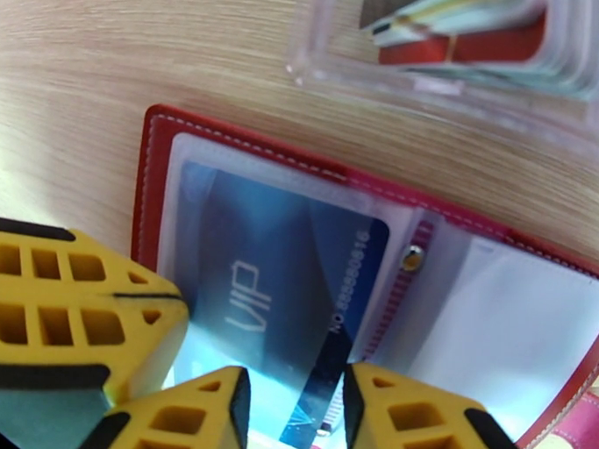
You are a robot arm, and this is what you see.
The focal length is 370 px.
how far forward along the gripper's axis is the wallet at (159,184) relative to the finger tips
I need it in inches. 1.4 inches
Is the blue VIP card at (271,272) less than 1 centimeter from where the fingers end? no
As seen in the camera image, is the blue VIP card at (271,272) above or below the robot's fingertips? above
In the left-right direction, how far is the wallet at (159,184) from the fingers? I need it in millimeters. 41 millimeters to the left
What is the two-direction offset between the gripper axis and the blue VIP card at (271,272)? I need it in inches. 0.3 inches to the left / 1.1 inches up
